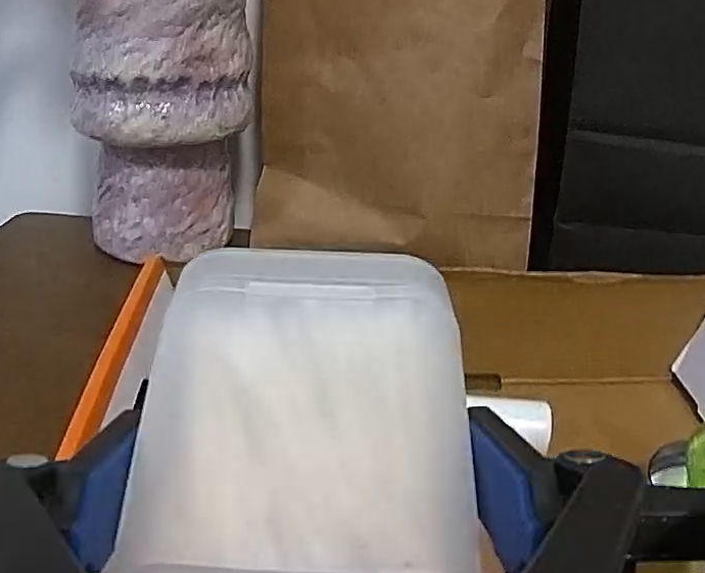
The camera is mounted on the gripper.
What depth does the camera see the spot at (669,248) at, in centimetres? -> 51 centimetres.
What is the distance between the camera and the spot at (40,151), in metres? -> Estimated at 0.64 metres.
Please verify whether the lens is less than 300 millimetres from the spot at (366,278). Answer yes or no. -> yes
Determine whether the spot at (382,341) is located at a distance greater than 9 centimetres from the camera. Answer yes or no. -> yes
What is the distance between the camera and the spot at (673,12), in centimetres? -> Looks like 45 centimetres.
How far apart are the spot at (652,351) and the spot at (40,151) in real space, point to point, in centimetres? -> About 53 centimetres apart.
